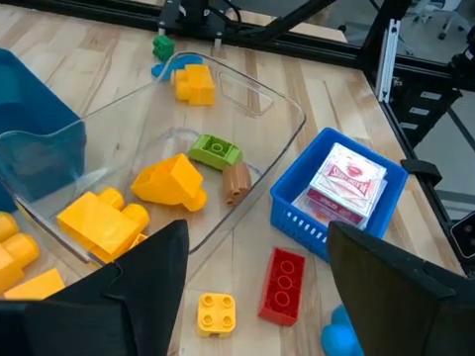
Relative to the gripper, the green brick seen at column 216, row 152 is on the left.
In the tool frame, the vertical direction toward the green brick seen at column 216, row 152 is down.
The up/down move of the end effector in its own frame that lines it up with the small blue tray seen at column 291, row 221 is 3.9 inches down.
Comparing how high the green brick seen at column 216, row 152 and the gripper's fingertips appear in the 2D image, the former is higher.
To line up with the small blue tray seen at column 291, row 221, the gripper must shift right.
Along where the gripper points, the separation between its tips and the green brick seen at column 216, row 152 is 11.1 inches.
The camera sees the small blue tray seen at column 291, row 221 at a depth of 13.2 inches.
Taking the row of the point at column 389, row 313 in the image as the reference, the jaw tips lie above it.
